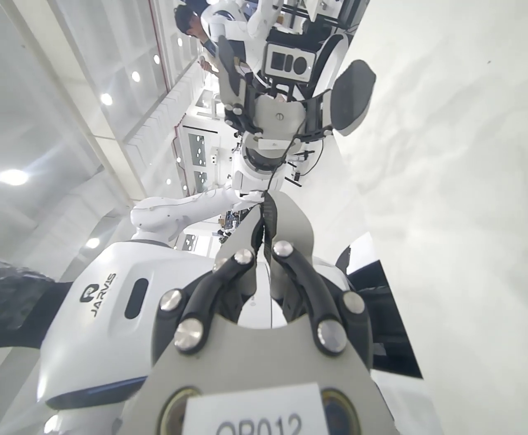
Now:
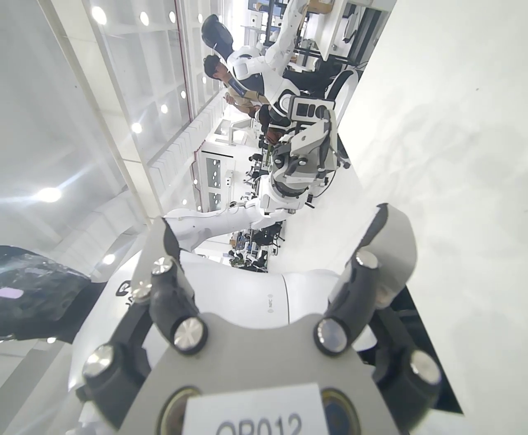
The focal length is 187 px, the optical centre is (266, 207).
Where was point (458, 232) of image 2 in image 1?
[447, 237]
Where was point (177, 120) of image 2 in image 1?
[152, 89]
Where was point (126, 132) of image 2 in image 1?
[94, 104]
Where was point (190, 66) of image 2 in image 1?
[162, 25]
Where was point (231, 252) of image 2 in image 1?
[220, 231]
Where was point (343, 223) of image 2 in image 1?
[329, 201]
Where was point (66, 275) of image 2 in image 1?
[22, 280]
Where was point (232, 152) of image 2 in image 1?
[215, 127]
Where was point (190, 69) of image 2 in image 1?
[163, 29]
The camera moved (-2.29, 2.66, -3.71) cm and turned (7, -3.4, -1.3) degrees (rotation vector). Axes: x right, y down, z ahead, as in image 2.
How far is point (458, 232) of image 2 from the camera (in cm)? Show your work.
Same point in image 1: (447, 237)
Lens distortion: small
Without the rotation = (447, 237) rotated by (-7, 3.4, 1.3) degrees = (475, 268)
Shift in y = 268 - 232 = 36 px
Pixels from centre = 268 - 207 = 61 px
Depth = (focal length * move down - pixels from centre * move ahead) / shift = (187 * 2.66 - 61 * (-3.71)) / 36 = (497.42 - (-226.31)) / 36 = 723.73 / 36 = 20.1 cm
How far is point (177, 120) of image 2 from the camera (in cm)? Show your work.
Same point in image 1: (152, 89)
Lens distortion: small
Without the rotation = (152, 89) rotated by (-7, 3.4, 1.3) degrees = (176, 120)
Shift in x = 176 - 177 = -1 px, too small to triangulate
Depth ~ 525.1 cm
